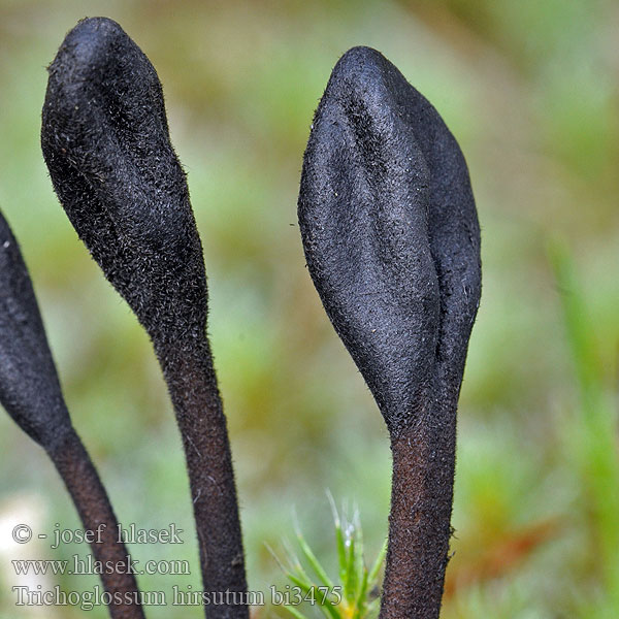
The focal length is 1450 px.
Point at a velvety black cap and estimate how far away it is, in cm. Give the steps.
Position in the image: (391, 233)
Endpoints: (360, 47), (413, 422)
Size in pixels = √((413 - 360)² + (422 - 47)²) = 379 px
True size ≈ 1.5 cm
Depth = focal length × true size / size in pixels = 1450 × 1.5 / 379 = 5.7 cm
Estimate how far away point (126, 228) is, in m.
0.055
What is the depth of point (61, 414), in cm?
6.3
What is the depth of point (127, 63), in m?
0.054
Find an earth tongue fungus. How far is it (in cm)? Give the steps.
Position in the image: (144, 253)
Endpoints: (83, 22), (243, 616)
Size in pixels = √((243 - 83)² + (616 - 22)²) = 615 px
True size ≈ 2.4 cm
Depth = focal length × true size / size in pixels = 1450 × 2.4 / 615 = 5.7 cm
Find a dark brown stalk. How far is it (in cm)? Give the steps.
Position in the image: (208, 475)
Endpoints: (192, 343), (233, 617)
Size in pixels = √((233 - 192)² + (617 - 343)²) = 277 px
True size ≈ 1.1 cm
Depth = focal length × true size / size in pixels = 1450 × 1.1 / 277 = 5.8 cm
